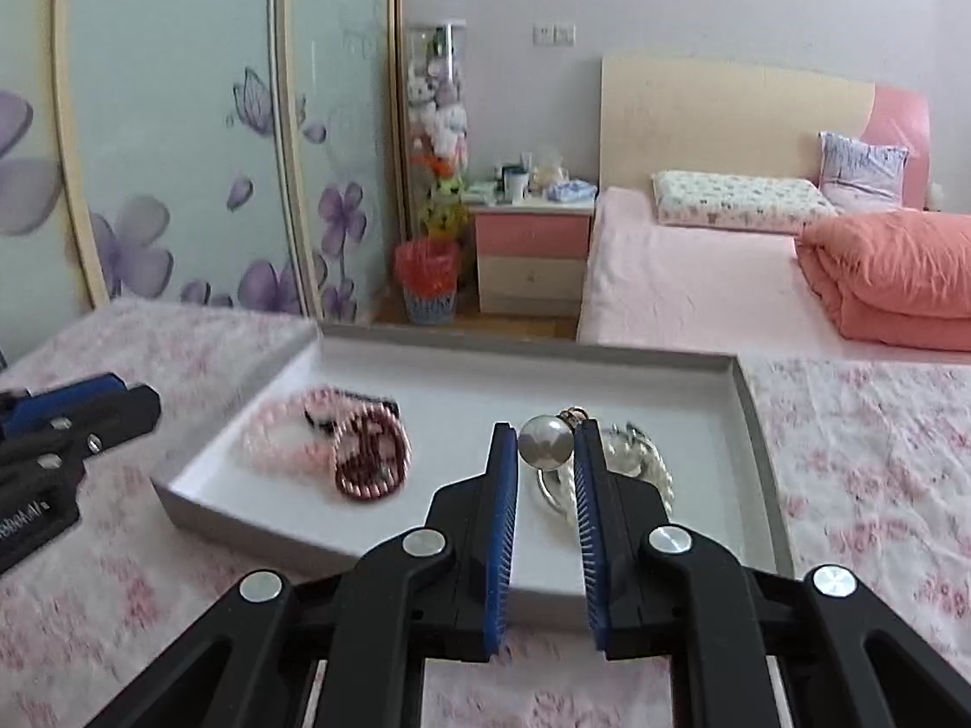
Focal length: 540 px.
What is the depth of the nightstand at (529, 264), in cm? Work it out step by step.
Actual size ≈ 46.1 cm
Edge pixels: (527, 314), (532, 197)
Apparent size = √((532 − 527)² + (314 − 197)²) = 117 px
Distance from the camera = focal length × actual size / apparent size = 540 × 46.1 / 117 = 212.8 cm
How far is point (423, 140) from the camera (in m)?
2.058
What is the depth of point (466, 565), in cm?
7.6
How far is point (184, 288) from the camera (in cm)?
108.6
